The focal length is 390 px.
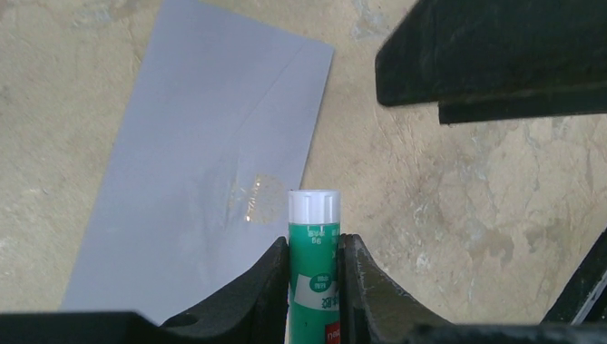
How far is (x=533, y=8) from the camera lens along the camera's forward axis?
67 mm

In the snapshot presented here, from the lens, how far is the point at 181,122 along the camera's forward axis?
0.799 ft

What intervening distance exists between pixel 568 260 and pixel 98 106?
34.6cm

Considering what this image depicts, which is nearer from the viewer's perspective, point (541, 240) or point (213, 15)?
point (213, 15)

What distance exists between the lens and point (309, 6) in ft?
0.88

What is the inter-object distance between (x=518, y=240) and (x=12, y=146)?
33.0 cm

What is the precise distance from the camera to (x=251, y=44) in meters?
0.26

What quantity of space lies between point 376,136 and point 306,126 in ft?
0.17

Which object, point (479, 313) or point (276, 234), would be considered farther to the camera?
point (479, 313)

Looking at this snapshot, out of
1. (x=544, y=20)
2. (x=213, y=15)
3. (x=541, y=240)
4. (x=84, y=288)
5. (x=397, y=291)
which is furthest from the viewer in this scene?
(x=541, y=240)

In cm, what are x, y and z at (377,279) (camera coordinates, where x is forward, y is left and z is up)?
(10.1, -2.0, -2.8)

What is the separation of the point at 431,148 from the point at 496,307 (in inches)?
4.92

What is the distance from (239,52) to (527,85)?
0.21 meters

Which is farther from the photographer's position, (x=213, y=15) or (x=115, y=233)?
(x=213, y=15)

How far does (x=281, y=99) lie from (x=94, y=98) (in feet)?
0.35

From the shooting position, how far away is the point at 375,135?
0.27 m

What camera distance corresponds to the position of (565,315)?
0.914 feet

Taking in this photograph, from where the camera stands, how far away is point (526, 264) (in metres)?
0.28

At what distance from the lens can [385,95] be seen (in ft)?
0.28

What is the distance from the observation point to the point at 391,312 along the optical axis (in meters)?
0.08

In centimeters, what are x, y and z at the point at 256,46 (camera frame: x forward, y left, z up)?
(25.8, 3.0, 8.1)

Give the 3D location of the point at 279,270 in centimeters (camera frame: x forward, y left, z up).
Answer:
(11.2, 0.6, -2.8)

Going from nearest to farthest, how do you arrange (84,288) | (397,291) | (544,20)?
(544,20)
(397,291)
(84,288)
